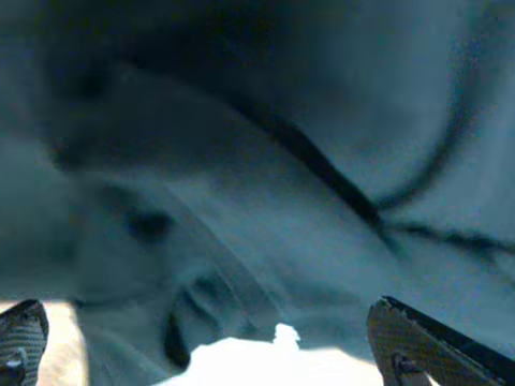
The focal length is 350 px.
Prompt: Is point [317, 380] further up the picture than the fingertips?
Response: No.

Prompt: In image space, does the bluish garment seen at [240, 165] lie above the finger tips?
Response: Yes.

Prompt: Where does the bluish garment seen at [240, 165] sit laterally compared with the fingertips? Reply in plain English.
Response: The left/right gap between the gripper fingers and the bluish garment measures 16mm to the right.

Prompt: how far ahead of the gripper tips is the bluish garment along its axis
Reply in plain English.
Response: Along the tool axis, the bluish garment sits beyond the tool tip by 78mm.

